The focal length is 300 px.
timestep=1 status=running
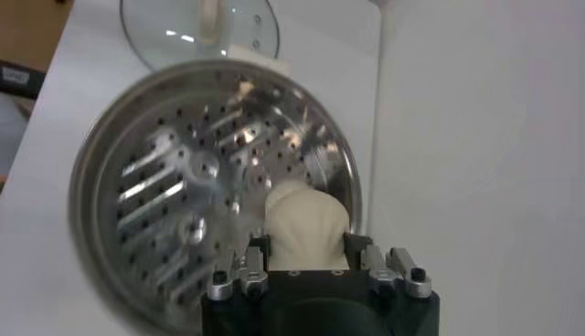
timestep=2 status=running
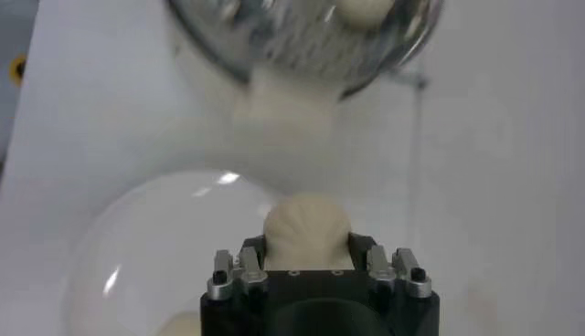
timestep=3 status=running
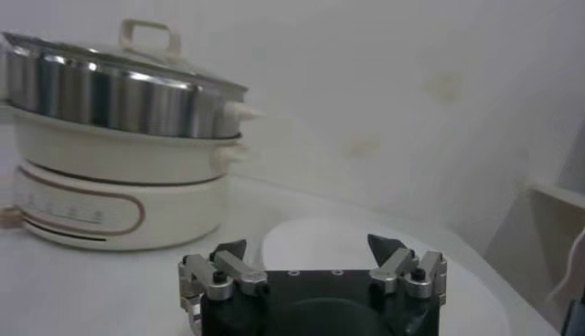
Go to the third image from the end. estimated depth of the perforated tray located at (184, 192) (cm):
35.3
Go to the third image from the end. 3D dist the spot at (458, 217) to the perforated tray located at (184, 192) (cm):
39.6
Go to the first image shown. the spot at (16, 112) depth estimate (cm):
87.0
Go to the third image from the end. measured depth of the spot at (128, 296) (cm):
30.1
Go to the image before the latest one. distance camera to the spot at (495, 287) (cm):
61.8
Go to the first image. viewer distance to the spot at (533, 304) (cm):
33.8
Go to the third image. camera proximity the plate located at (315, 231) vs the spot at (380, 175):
plate located at (315, 231)
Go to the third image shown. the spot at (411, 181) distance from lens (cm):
73.1
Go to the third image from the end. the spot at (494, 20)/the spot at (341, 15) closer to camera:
spot at (494, 20)
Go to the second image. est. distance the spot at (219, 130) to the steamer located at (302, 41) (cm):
18.1
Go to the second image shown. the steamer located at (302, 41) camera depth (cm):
32.6
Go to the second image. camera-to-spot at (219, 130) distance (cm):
43.7
